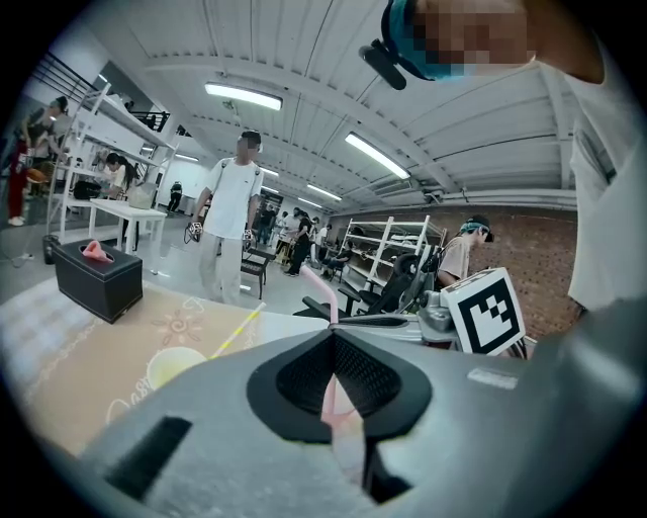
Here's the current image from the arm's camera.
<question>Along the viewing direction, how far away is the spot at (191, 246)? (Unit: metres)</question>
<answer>2.61 meters.</answer>
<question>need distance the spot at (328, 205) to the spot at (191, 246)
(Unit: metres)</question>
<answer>4.09 meters.</answer>
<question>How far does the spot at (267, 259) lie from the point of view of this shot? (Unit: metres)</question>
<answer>1.88 meters.</answer>
